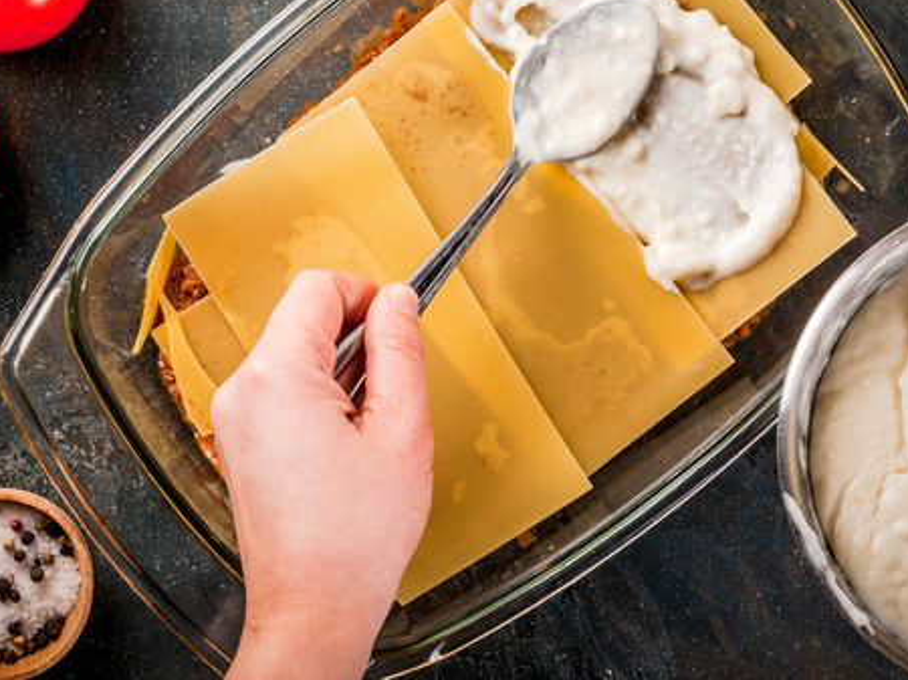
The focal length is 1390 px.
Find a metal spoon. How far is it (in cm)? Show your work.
Position in the image: (543, 130)
Opposite edges: (342, 384), (644, 5)
Apparent span = √((644 - 342)² + (384 - 5)²) = 485 px
True span ≈ 16.9 cm
Distance from the camera = focal length × true span / apparent span = 1390 × 16.9 / 485 = 48.4 cm
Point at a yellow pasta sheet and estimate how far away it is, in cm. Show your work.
Position in the image: (384, 243)
Opposite edges: (259, 158), (537, 521)
Apparent span = √((537 - 259)² + (521 - 158)²) = 457 px
True span ≈ 16.1 cm
Distance from the camera = focal length × true span / apparent span = 1390 × 16.1 / 457 = 49.0 cm
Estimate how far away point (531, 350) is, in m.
0.497
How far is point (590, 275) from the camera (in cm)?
49.5
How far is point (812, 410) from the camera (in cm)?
43.7
